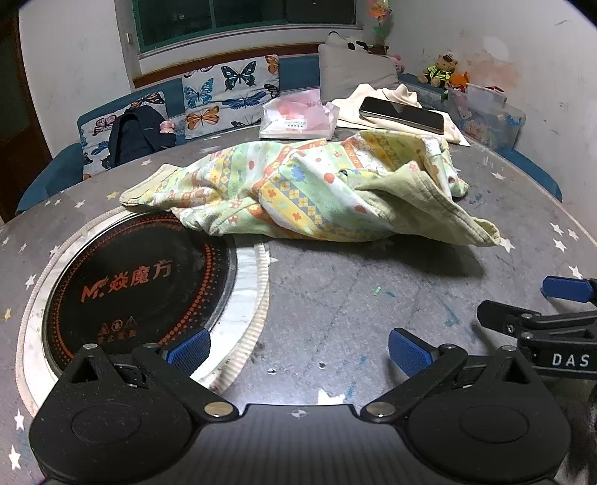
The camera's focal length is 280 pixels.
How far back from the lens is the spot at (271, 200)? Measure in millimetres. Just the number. 217
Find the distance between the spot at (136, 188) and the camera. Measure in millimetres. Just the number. 336
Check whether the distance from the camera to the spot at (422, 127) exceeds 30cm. Yes
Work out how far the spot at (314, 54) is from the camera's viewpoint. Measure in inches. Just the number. 62.2
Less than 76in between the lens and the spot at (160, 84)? Yes
